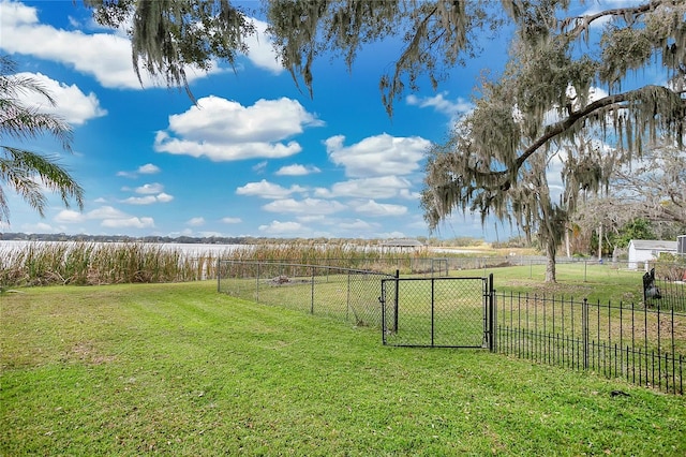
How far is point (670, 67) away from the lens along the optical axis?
22.8 feet

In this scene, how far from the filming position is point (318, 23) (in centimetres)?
585

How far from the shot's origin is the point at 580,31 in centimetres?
804

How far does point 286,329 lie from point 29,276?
493 inches

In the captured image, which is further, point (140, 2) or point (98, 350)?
point (98, 350)

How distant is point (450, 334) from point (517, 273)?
1704 centimetres

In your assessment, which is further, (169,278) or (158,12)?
(169,278)

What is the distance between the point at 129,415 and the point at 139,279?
559 inches

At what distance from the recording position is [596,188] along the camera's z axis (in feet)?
39.4

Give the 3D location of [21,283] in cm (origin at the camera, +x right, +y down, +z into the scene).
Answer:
(-1156, 199, 1405)

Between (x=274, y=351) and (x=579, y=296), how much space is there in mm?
10469

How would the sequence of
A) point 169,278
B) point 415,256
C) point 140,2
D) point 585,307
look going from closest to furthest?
point 140,2 → point 585,307 → point 169,278 → point 415,256

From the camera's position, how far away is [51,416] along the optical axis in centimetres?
375

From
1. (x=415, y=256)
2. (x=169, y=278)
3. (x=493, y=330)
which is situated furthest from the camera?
(x=415, y=256)

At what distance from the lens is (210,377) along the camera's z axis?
4809 mm

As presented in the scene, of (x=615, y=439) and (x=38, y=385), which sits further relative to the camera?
(x=38, y=385)

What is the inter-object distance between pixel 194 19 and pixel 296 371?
532 centimetres

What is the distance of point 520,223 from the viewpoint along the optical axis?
14.2 m

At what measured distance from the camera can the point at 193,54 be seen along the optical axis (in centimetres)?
618

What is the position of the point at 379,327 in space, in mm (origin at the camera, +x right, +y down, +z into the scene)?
(737, 1976, 7777)

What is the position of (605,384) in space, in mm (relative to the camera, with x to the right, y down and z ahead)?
(3112, 1852, 4633)

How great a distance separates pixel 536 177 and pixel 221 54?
1214cm

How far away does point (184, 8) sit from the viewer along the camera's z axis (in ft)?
17.0
